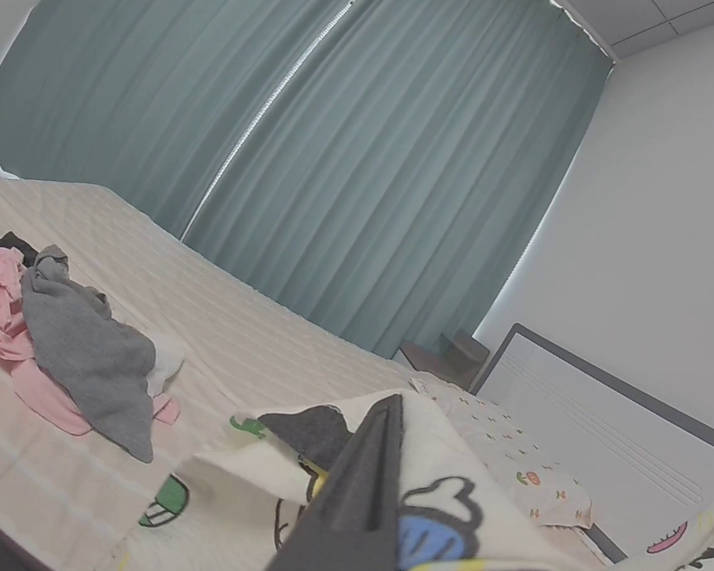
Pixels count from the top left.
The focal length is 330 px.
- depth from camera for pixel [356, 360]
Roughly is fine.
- 1.27m.
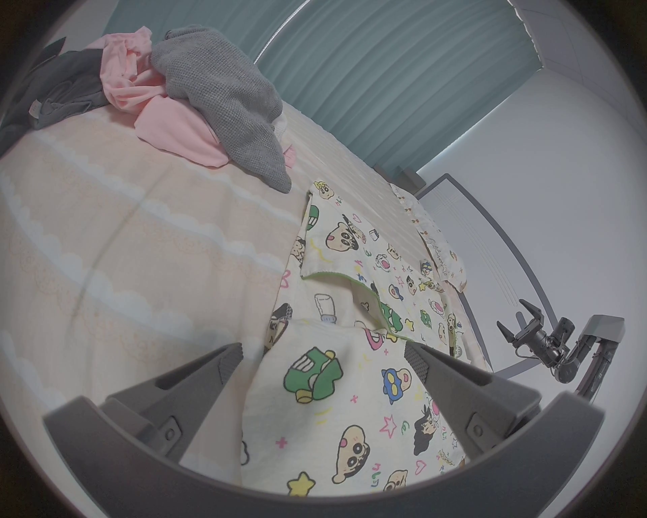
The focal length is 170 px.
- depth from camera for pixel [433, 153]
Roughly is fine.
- 1.33m.
